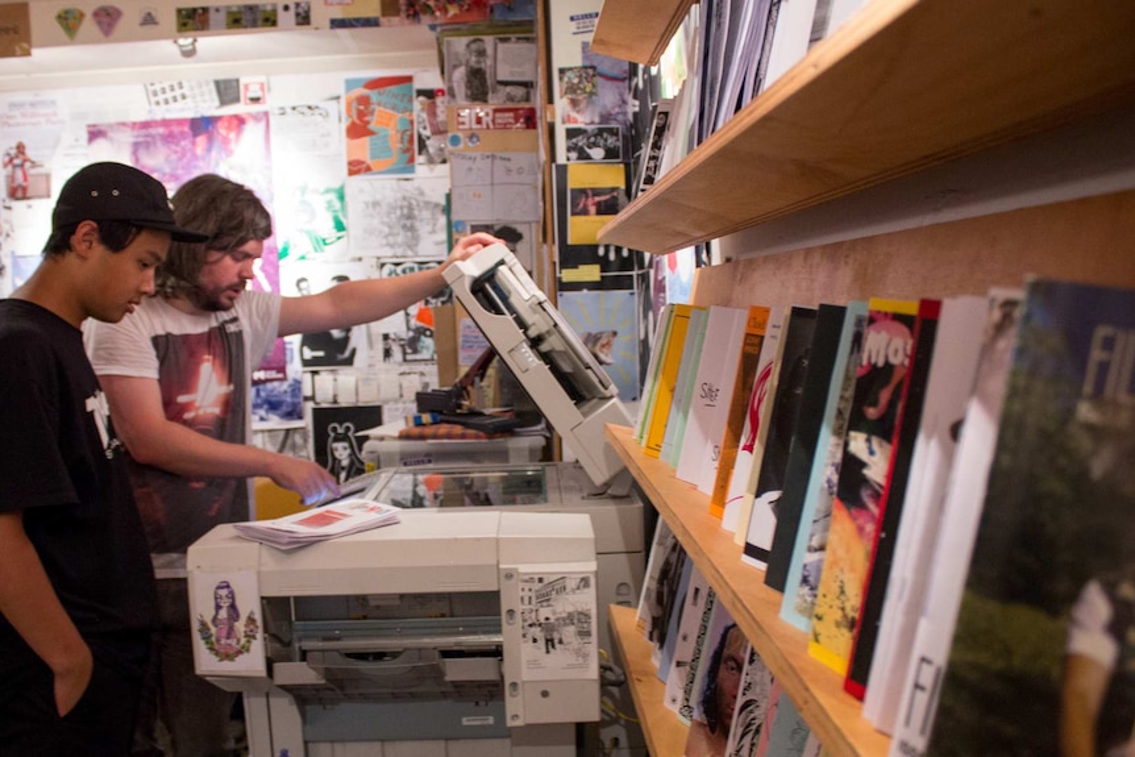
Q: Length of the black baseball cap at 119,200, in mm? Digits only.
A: 214
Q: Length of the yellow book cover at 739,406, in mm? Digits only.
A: 211
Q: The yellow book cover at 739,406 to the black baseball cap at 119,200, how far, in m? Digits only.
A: 0.904
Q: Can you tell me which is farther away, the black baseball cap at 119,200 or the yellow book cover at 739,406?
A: black baseball cap
